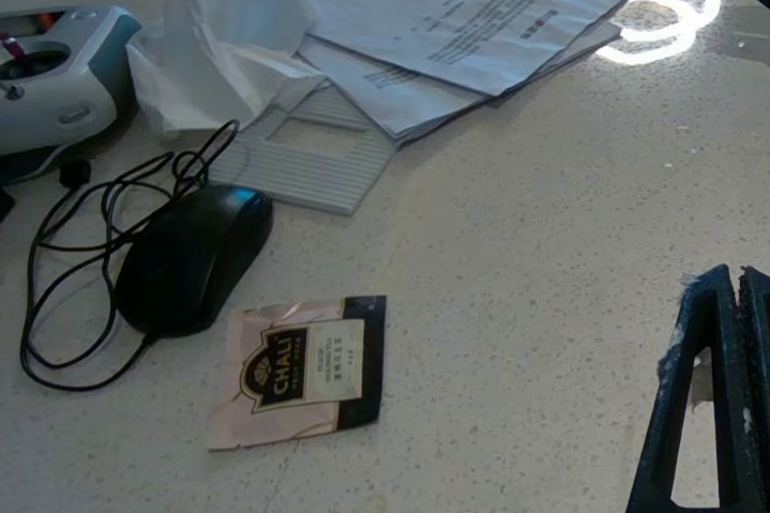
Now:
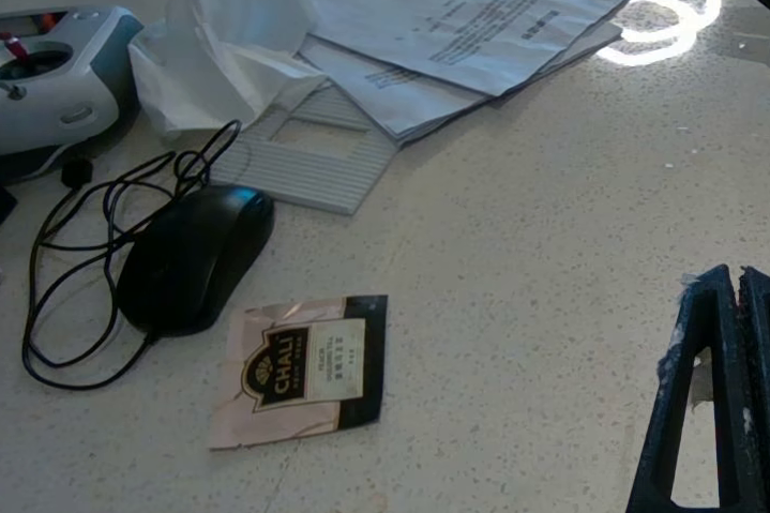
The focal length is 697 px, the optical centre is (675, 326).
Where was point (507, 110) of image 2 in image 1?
[505, 110]
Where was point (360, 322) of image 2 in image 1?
[359, 323]
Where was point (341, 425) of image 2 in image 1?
[339, 426]
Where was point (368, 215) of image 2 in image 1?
[367, 215]
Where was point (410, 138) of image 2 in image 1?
[409, 138]
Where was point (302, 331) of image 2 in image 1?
[301, 332]
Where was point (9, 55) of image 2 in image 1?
[6, 55]
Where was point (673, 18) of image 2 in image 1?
[672, 17]
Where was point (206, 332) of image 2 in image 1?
[204, 333]
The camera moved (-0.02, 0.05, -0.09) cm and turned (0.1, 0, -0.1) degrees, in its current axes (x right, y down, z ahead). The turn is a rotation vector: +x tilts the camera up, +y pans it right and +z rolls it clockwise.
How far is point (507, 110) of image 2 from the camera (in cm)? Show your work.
In image 1: (505, 110)
Lens distortion: small
Without the rotation = (505, 110) rotated by (-0.1, 0, 0.1) degrees = (505, 111)
Disparity in x = 505 − 507 = -2 px, too small to triangulate
Depth ≈ 52.9 cm
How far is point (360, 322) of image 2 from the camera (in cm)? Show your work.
In image 1: (359, 323)
Lens distortion: small
Without the rotation = (359, 323) rotated by (-0.1, 0, 0.1) degrees = (359, 324)
Disparity in y = 324 − 322 = 2 px, too small to triangulate
Depth ≈ 41.3 cm
